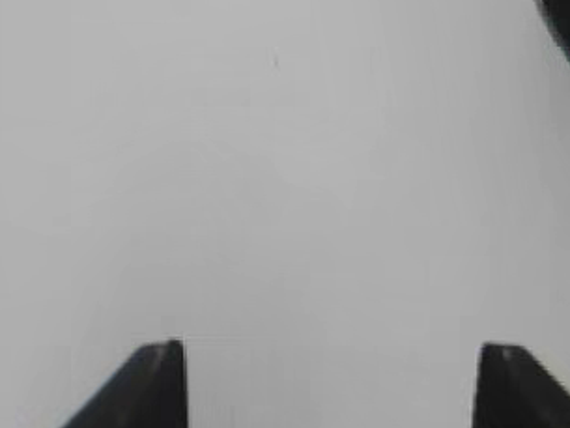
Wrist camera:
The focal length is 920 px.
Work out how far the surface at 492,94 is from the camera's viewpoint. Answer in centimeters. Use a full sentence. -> Looking through the camera, the surface at 492,94 is about 48.7 cm away.
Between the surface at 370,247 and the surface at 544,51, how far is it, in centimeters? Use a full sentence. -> The Euclidean distance from the surface at 544,51 to the surface at 370,247 measures 16.4 cm.
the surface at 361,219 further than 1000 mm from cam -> no
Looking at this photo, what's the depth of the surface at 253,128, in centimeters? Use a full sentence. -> In this image, the depth of the surface at 253,128 is roughly 47.9 cm.
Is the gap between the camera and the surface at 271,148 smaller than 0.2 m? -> no
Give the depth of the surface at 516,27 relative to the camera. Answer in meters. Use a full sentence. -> From the viewpoint of this photo, the surface at 516,27 is 0.516 m away.
